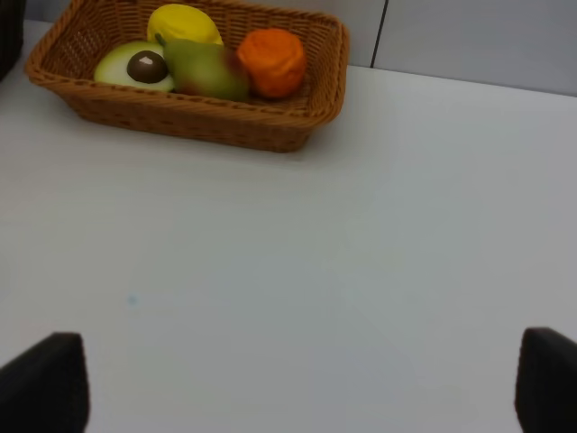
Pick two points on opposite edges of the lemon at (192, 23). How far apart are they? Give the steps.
Real span ≈ 6.9 cm
Edge pixels: (148, 21), (216, 25)
Apparent span = √((216 - 148)² + (25 - 21)²) = 68 px
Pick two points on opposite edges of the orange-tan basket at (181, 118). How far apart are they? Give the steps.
Real span ≈ 29.8 cm
Edge pixels: (36, 44), (345, 89)
Apparent span = √((345 - 36)² + (89 - 44)²) = 312 px
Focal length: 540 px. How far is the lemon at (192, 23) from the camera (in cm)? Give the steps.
Depth = focal length · real span / apparent span = 540 · 6.9 / 68 = 54.8 cm
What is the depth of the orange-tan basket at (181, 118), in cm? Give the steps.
Depth = focal length · real span / apparent span = 540 · 29.8 / 312 = 51.6 cm
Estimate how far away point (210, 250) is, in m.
0.463
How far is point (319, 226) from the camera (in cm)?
49.1
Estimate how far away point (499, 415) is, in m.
0.386
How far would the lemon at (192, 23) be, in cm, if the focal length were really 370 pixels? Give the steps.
Depth = focal length · real span / apparent span = 370 · 6.9 / 68 = 37.5 cm
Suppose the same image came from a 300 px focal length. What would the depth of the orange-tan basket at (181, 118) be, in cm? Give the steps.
Depth = focal length · real span / apparent span = 300 · 29.8 / 312 = 28.7 cm
